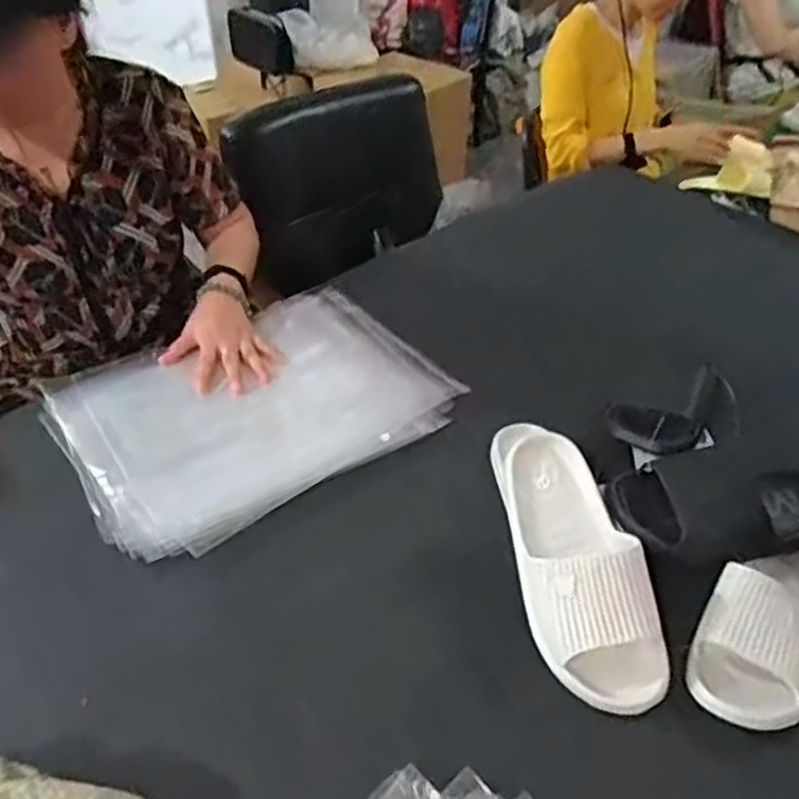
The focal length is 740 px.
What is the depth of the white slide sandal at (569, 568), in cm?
70.4
